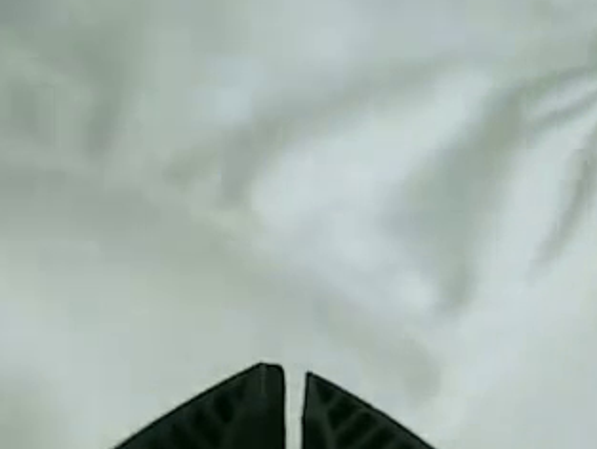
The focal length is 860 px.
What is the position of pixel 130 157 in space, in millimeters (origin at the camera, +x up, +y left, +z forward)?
(15, 37, 193)

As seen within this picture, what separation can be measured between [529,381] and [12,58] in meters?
0.137

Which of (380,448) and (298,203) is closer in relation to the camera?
(380,448)

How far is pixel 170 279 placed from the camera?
0.634ft

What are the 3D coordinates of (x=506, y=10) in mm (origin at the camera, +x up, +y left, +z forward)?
(49, -48, 200)

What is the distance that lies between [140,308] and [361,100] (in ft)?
0.224

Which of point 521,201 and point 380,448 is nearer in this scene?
point 380,448

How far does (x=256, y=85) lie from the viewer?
19.5cm

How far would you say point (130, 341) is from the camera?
192 mm

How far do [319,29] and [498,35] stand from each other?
0.041 m

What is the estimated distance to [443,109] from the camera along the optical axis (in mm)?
198

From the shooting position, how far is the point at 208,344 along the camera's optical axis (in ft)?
0.635

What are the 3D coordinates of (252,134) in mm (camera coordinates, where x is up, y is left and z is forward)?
(20, 10, 195)

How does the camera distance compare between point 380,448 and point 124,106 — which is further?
point 124,106

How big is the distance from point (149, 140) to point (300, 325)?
53 millimetres

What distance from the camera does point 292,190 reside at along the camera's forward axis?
19.5cm

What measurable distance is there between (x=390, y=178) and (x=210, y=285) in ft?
0.156

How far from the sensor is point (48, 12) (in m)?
0.193

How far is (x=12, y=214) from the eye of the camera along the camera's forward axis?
7.53 inches

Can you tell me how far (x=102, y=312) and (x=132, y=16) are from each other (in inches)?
2.58

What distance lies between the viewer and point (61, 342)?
19.1cm
